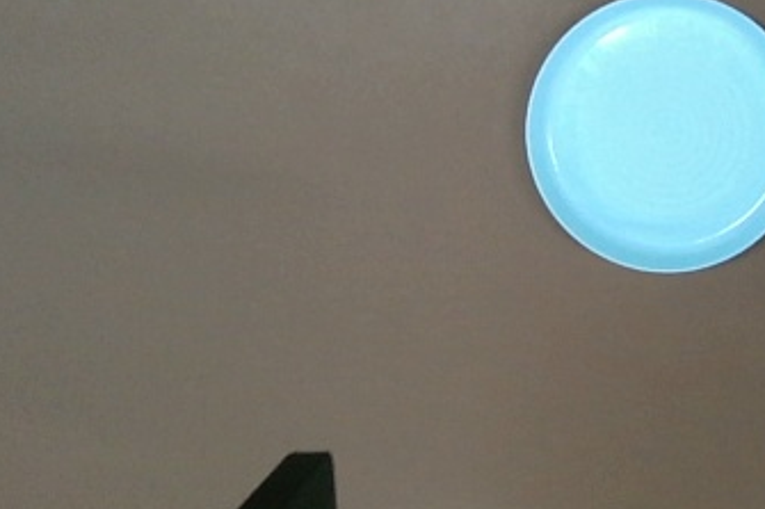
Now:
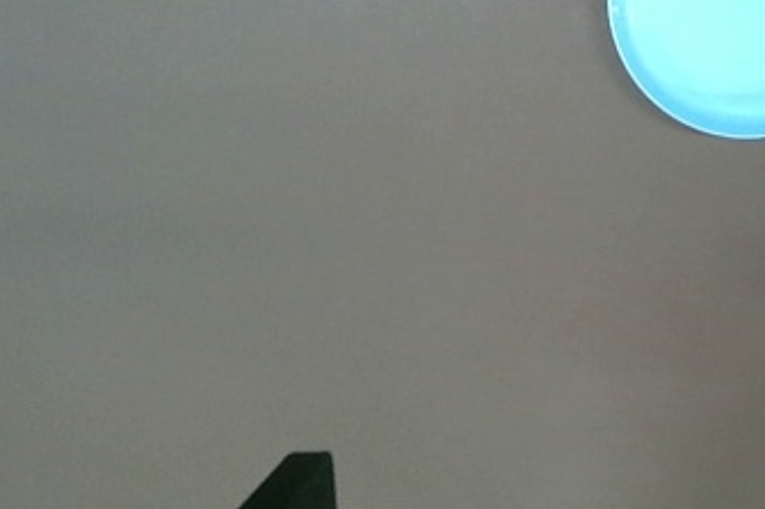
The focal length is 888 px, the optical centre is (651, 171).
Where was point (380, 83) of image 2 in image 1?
[296, 173]
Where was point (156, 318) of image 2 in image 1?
[46, 380]
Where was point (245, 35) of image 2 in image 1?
[167, 110]
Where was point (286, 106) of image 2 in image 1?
[200, 184]
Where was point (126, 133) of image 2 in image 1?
[37, 193]
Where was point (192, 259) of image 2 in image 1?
[90, 325]
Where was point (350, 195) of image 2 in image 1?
[255, 279]
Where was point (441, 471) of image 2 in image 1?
out of view
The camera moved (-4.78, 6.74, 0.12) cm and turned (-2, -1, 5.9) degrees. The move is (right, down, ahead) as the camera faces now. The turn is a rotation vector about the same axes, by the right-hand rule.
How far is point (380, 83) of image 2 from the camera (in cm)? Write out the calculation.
In image 1: (296, 173)
Lens distortion: small
With the camera's turn undone = (296, 173) rotated by (2, 1, -5.9) degrees = (314, 178)
Parallax in y = 178 - 83 = 95 px
Pixels from centre = 178 - 171 = 7 px
Depth = (focal length * move down - pixels from centre * move ahead) / parallax = (888 * 6.74 - 7 * 0.12) / 95 = (5985.12 - 0.84) / 95 = 5984.28 / 95 = 63.0 cm
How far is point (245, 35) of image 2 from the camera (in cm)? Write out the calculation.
In image 1: (167, 110)
Lens distortion: small
With the camera's turn undone = (167, 110) rotated by (2, 1, -5.9) degrees = (181, 129)
Parallax in y = 129 - 35 = 94 px
Pixels from centre = 129 - 171 = -42 px
Depth = (focal length * move down - pixels from centre * move ahead) / parallax = (888 * 6.74 - (-42) * 0.12) / 94 = (5985.12 - (-5.04)) / 94 = 5990.16 / 94 = 63.7 cm
